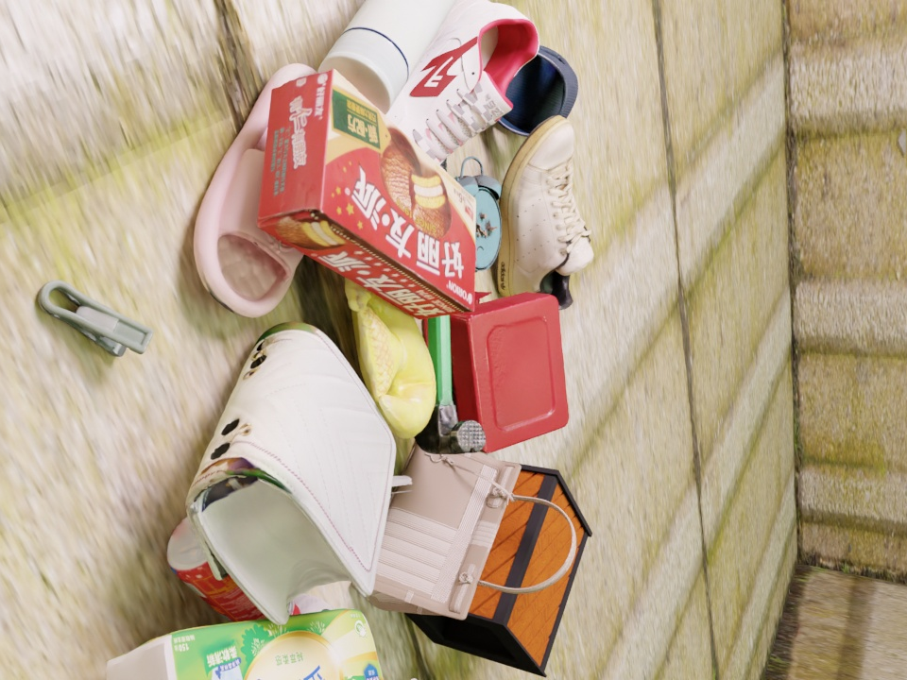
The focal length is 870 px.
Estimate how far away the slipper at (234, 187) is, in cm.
68.7
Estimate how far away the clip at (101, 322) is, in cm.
56.7
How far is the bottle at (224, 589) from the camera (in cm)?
68.2
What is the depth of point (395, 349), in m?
0.762
